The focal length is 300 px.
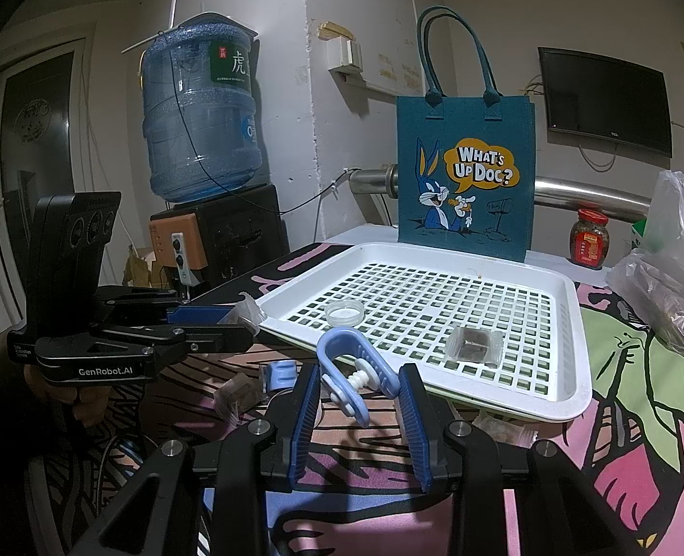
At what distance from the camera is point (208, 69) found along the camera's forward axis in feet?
1.387

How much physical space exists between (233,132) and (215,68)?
147 millimetres

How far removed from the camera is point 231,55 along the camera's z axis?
44.3 centimetres

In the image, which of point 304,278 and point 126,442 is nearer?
point 126,442

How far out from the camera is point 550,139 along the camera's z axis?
1132 mm

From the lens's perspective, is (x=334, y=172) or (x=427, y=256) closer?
(x=427, y=256)

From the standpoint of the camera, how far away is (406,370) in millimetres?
111

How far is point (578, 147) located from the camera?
1.046 m

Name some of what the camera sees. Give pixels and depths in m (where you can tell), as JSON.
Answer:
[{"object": "red-lidded jar", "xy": [589, 237], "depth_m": 0.384}, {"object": "printed cloth", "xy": [634, 376]}, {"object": "blue clip", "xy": [342, 342], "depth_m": 0.137}, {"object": "blue tote", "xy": [466, 184], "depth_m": 0.485}]

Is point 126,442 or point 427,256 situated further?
point 427,256

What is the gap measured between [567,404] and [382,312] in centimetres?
21.0

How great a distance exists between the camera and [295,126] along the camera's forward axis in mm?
604

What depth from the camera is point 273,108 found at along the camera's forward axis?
0.617 meters

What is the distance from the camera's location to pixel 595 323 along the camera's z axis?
0.830 feet

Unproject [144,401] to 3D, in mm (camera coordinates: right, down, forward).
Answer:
(-191, 114, 219)

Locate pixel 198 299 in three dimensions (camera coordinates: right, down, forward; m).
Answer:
(-0.217, 0.030, 0.407)

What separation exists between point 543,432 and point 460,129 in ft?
1.613

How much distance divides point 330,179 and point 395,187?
5.85 inches
